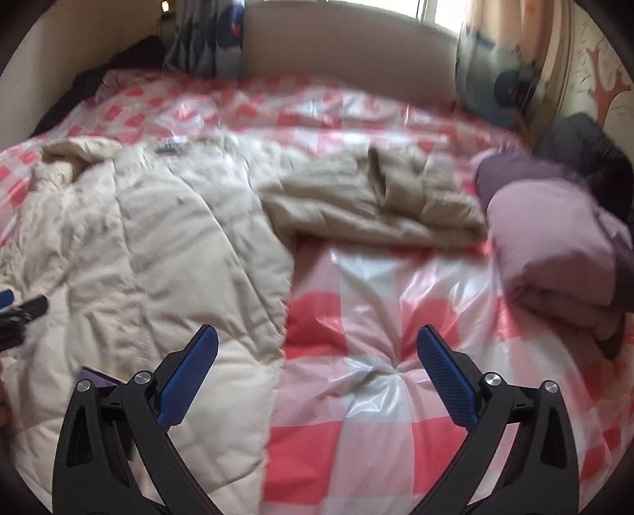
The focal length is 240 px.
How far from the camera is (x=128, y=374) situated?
12.4 centimetres

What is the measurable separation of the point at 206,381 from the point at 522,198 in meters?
0.401

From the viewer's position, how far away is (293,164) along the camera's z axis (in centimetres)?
34.0

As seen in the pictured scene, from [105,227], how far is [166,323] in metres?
0.166

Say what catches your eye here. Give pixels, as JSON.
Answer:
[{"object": "folded lilac garment", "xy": [554, 246]}]

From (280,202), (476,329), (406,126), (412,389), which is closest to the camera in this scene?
(412,389)

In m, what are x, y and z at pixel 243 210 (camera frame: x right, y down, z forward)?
(-0.072, -0.048, 0.236)

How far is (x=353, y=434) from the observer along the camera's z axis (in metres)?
0.121

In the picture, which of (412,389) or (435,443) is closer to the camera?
(435,443)

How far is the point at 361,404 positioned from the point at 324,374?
3.3 centimetres

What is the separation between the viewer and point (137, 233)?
21.0 cm

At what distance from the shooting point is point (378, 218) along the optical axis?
24.5 cm

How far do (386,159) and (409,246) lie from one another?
10.7 cm

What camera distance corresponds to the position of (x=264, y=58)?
70.2cm

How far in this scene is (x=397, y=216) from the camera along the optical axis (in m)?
0.250

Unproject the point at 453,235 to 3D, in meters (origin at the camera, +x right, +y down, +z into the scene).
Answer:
(0.159, -0.026, 0.250)

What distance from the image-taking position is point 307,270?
21.9cm

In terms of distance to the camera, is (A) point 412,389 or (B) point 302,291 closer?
(A) point 412,389
